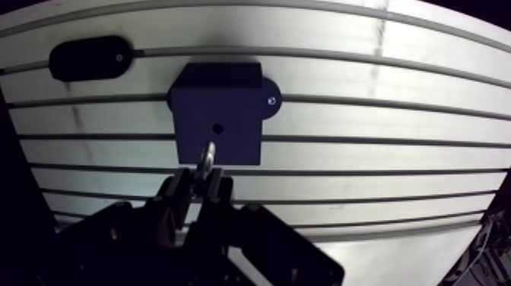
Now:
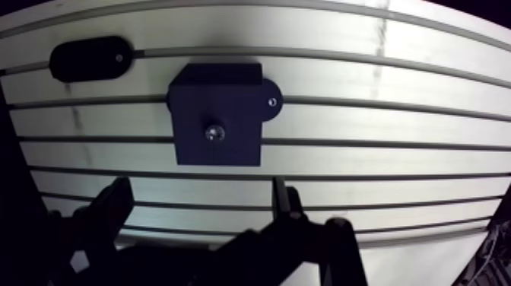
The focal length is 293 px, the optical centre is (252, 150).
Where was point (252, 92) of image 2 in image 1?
[252, 94]
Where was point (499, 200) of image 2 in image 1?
[494, 194]
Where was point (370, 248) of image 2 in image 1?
[364, 240]
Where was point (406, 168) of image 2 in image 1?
[402, 164]
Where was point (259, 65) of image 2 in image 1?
[259, 64]
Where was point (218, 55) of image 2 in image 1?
[218, 54]
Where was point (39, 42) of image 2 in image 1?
[37, 42]
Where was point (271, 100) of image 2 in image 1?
[271, 98]
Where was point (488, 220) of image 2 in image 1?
[482, 214]
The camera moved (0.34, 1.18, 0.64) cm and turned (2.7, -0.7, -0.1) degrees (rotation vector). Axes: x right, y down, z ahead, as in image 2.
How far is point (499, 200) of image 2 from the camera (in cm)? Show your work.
In image 1: (494, 194)
Lens distortion: too large to triangulate
Depth by eye ≈ 38.3 cm
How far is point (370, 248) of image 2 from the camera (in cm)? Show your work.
In image 1: (364, 240)
Lens distortion: too large to triangulate
Depth by eye ≈ 41.4 cm
